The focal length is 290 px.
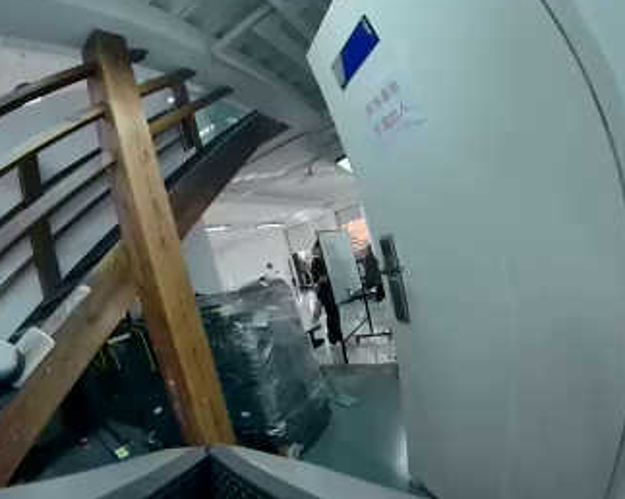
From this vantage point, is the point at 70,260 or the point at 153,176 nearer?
the point at 153,176

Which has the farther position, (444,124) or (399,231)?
(399,231)

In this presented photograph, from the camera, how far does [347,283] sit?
3.85m

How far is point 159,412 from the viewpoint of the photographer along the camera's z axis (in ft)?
4.03

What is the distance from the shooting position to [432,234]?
94.3 cm

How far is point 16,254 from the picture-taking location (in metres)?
1.35

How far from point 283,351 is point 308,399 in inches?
15.03

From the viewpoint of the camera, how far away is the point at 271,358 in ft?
4.89

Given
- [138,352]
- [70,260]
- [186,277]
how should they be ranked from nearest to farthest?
[186,277] < [138,352] < [70,260]

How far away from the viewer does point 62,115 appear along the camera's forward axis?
1840 mm

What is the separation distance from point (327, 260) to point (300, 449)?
2315 mm

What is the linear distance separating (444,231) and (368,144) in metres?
0.42

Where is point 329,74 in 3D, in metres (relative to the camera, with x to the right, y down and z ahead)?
(0.099, -0.694, 1.159)

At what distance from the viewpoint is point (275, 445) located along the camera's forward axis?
1383mm

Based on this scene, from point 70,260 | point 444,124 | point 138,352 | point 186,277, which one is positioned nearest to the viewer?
point 444,124

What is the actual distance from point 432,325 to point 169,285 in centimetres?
91.1

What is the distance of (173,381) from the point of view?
34.78 inches

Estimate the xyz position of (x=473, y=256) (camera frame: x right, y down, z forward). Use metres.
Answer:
(0.441, 0.007, 0.819)

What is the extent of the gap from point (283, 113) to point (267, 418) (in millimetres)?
2229

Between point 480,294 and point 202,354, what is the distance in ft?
2.96

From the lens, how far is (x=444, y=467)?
3.199 ft

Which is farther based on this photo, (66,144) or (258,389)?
(66,144)

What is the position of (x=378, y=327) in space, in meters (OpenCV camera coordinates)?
(1.048, 1.172, 4.570)
